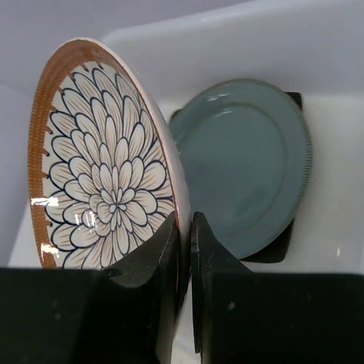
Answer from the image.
Can you tell how far the blue-green round plate at (249, 163) is from the camera? (in centimetres) Roughly is fine. Write numbers in words. Answer: thirty-three centimetres
Checking: how far is the blue-green round plate at (249, 163) from point (10, 151)? (in centimetres) Roughly is fine. Write numbers in words. Answer: fifty-nine centimetres
What's the range from the camera to the black-rimmed dish at (279, 246)? (in centimetres) Roughly is fine. Write numbers in words. Answer: twenty-nine centimetres
Looking at this photo, what's the depth of point (303, 15)? (in centimetres) Roughly is fine. Write numbers in words. Answer: twenty-five centimetres
Point (82, 169) — depth? (in centimetres) Roughly is fine. Write numbers in words. Answer: twenty-four centimetres
How far is point (10, 151) from where the picture was taken? (in centimetres) Roughly is fine. Write numbers in words. Answer: sixty-nine centimetres
distance from camera to point (71, 148)? (in centimetres) Roughly is fine. Write numbers in words. Answer: twenty-four centimetres
Distance from camera: which is greater, point (86, 204) or point (261, 221)? Answer: point (261, 221)
